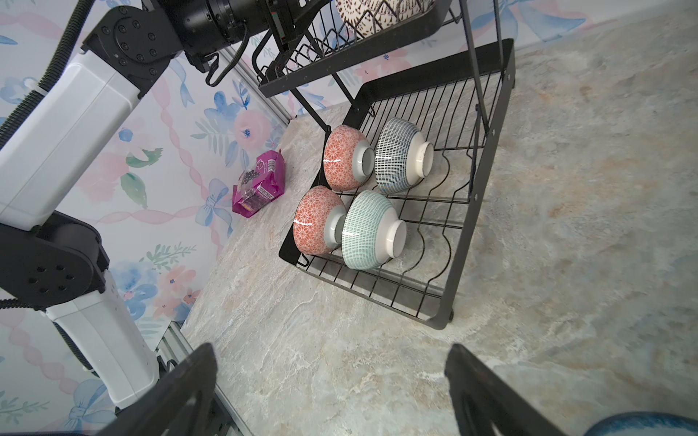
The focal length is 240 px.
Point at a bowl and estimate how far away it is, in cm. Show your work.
Position in the image: (321, 212)
Edge pixels: (313, 254), (325, 187)
Size in the image = √((325 − 313)² + (254 − 187)²) = 68 px
Actual size ≈ 10.5 cm
Distance = focal length × actual size / size in the image = 240 × 10.5 / 68 = 37.1 cm
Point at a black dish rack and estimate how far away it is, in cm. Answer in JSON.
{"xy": [452, 94], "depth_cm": 46.4}
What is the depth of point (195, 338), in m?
0.607
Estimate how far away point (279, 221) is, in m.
0.628
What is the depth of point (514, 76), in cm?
40.3
